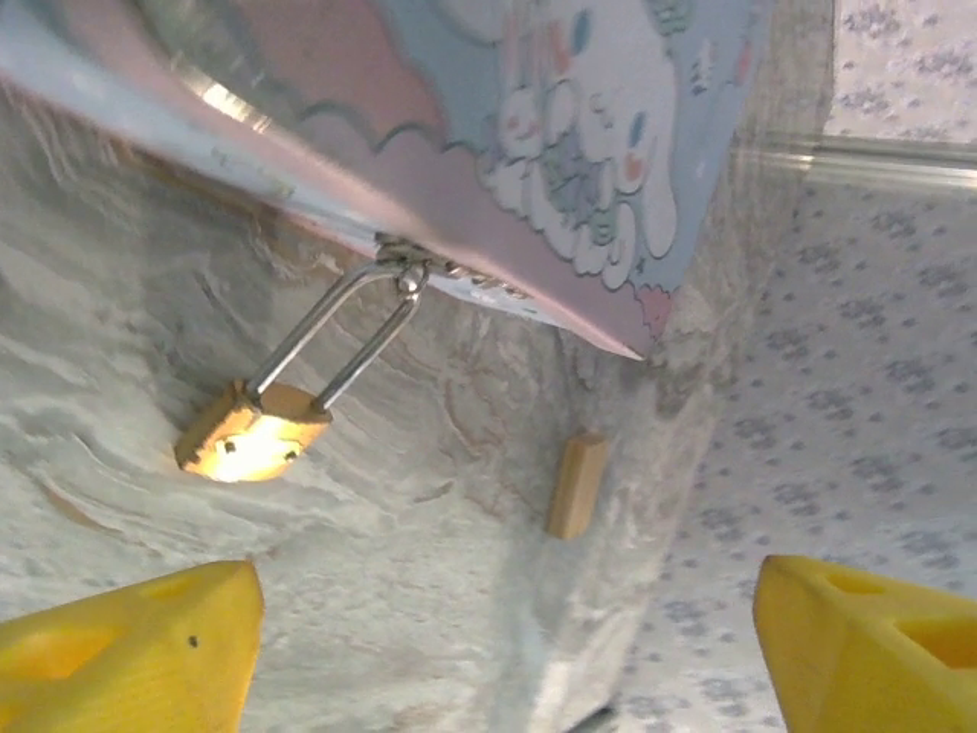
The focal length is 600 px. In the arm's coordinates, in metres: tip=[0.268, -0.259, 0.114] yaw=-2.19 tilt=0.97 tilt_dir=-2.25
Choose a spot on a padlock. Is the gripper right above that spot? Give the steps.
Padlock: pixel (252, 431)
Spot straight below the gripper: (163, 403)
Offset right in the image ~ 0.011 m
Offset up in the image ~ -0.007 m
Image right, in the arm's axes = (cos(yaw), sin(yaw)) = (cos(-2.19), sin(-2.19)) = (-0.580, -0.814)
Image up, in the arm's axes = (-sin(yaw), cos(yaw)) = (0.814, -0.580)
Move = offset right * image right + offset up * image up = 0.011 * (-0.580, -0.814) + (-0.007) * (0.814, -0.580) = (-0.012, -0.005) m
New position = tip + move = (0.268, -0.259) + (-0.012, -0.005) = (0.256, -0.264) m
Length of the move = sqrt((-0.012)**2 + (-0.005)**2) = 0.013 m
Lined up (within 0.02 m)? 0.013 < 0.02, so yes
